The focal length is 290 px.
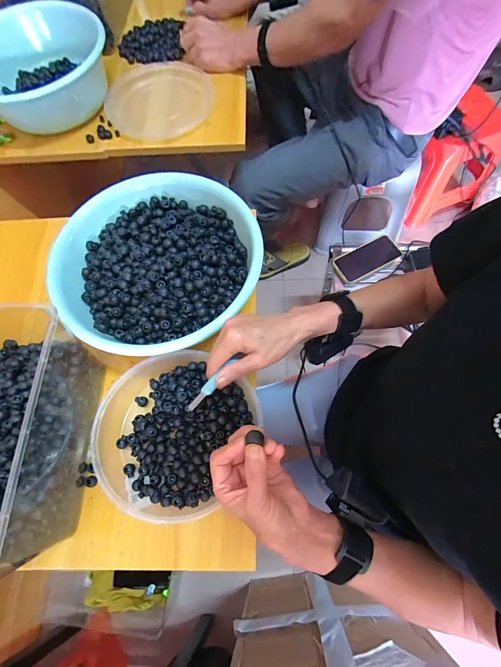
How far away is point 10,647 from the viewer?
620 millimetres

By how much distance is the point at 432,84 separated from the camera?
2.257 feet

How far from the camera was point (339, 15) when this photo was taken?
1.991ft

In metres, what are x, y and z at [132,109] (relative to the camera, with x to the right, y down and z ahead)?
(-0.248, -0.464, 0.730)

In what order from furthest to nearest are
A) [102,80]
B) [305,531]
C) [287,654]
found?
[102,80] → [287,654] → [305,531]

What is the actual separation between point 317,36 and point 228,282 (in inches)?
21.03

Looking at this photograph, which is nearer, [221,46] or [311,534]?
[311,534]

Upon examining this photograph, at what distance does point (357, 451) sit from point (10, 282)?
0.689 metres

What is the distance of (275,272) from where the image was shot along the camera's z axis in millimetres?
1125

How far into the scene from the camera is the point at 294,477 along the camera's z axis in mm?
457

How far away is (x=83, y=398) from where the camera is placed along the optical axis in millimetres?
417

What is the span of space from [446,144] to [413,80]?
0.397m

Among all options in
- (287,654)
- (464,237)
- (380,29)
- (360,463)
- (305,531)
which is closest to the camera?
(305,531)

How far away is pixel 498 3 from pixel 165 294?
774 millimetres

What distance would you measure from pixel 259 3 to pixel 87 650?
1.692 m

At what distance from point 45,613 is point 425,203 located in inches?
69.15

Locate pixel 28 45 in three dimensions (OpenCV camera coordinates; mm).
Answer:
(-457, -585, 747)

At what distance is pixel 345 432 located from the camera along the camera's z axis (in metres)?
0.384

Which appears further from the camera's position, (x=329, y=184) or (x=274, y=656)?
(x=329, y=184)

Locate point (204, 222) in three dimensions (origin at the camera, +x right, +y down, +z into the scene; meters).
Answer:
(-0.069, -0.165, 0.502)

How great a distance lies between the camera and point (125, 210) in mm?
530

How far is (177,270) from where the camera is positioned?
0.449 metres

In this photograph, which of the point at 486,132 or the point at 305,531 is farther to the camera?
the point at 486,132
